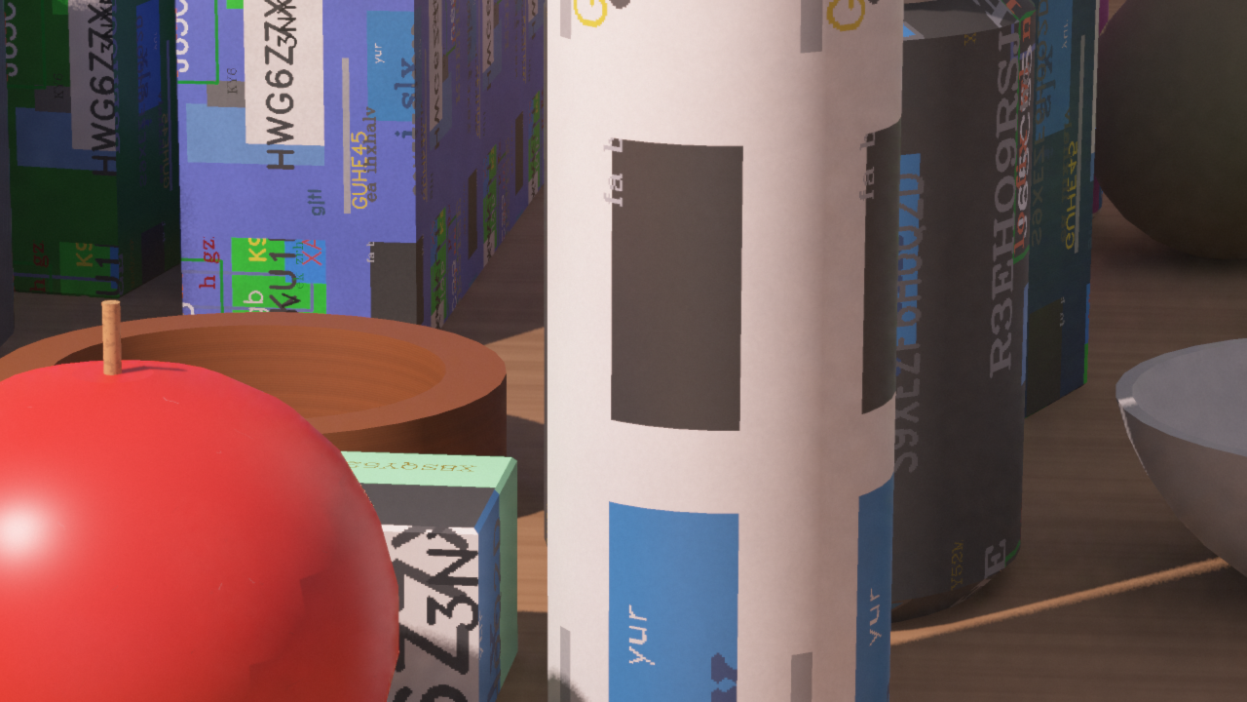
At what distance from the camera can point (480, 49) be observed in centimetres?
95.1

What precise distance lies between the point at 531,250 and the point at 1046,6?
210 millimetres

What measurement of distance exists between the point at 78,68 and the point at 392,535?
1.054 feet

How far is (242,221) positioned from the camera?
0.872 meters

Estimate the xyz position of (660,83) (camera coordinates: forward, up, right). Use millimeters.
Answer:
(581, 38, 5)

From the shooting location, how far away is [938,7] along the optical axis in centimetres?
67.4

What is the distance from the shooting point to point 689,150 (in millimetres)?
582

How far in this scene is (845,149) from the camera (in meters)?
0.587

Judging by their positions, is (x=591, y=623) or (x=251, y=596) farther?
(x=591, y=623)

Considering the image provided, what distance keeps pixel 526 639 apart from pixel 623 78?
138 mm

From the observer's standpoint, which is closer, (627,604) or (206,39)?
(627,604)

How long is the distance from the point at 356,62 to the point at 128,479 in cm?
32.8

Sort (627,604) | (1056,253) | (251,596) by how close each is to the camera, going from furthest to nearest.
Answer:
1. (1056,253)
2. (627,604)
3. (251,596)

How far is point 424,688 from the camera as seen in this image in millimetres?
636

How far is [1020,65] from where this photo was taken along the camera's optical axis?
2.261 ft

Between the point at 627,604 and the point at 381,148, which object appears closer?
the point at 627,604

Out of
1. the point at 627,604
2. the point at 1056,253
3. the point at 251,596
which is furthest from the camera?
the point at 1056,253

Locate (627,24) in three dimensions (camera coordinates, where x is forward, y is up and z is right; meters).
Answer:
(0.581, 0.047, 0.001)

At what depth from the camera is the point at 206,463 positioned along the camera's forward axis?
548 mm

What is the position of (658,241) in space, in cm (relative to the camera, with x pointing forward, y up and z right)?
(58.6, 1.6, 0.5)

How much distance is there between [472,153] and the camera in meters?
0.944

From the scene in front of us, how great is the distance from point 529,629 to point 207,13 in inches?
8.65

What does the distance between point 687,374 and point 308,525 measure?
0.067 metres
